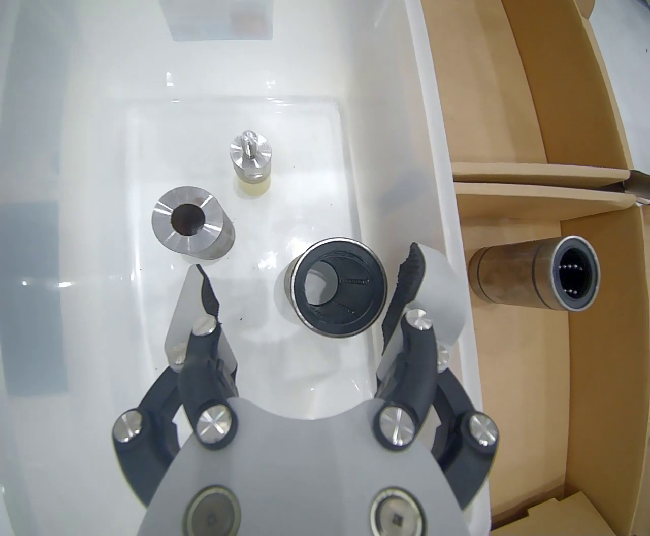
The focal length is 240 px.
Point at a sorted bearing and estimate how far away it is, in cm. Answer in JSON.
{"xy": [538, 274], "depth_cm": 15.3}
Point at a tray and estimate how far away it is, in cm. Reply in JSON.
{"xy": [430, 151], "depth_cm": 10.9}
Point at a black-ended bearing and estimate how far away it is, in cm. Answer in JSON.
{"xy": [334, 293], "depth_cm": 19.4}
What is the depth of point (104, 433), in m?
0.16
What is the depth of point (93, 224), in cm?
16.5
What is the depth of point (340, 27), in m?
0.14
